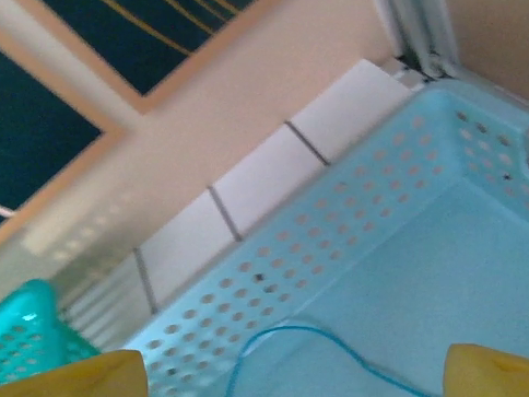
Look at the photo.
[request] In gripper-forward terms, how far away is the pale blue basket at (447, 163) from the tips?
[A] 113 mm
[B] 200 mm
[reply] B
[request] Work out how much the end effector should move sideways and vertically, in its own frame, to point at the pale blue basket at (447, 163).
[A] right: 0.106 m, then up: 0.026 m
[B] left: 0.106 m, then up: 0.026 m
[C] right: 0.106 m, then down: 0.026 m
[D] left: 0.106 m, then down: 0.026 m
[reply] C
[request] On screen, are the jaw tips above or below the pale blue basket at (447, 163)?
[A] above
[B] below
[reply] B
